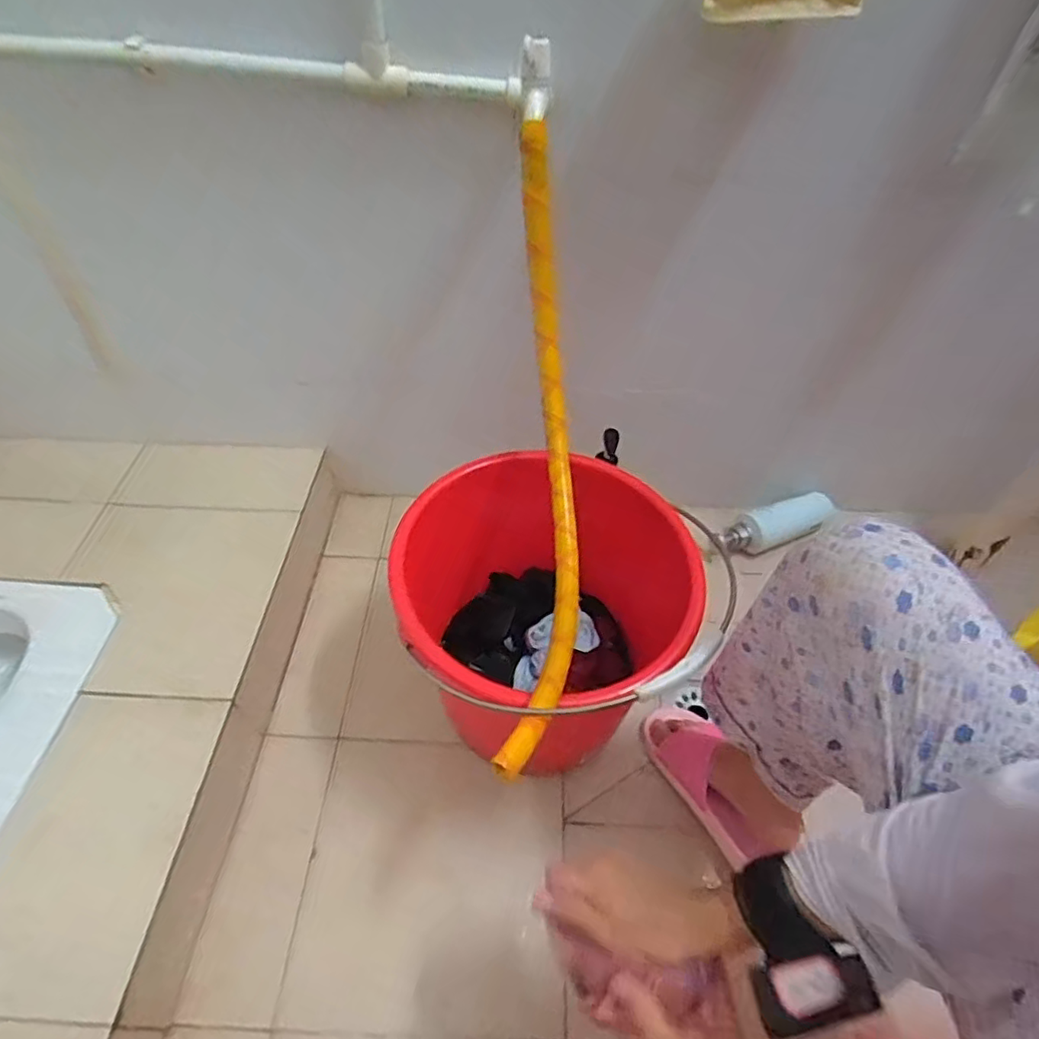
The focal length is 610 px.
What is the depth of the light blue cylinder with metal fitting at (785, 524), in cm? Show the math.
Edges: (724, 545), (833, 503)
Physical size ≈ 19.5 cm
Size in the image = √((833 - 724)² + (545 - 503)²) = 117 px
Depth = focal length · physical size / size in the image = 610 · 19.5 / 117 = 101.7 cm
